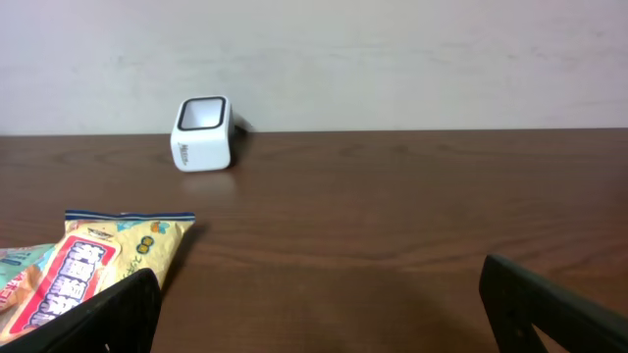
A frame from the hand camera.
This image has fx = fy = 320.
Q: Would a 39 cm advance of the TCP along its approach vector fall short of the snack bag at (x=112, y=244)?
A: no
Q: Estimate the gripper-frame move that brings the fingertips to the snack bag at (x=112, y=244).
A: 19.6 cm to the left, 12.0 cm down and 18.1 cm forward
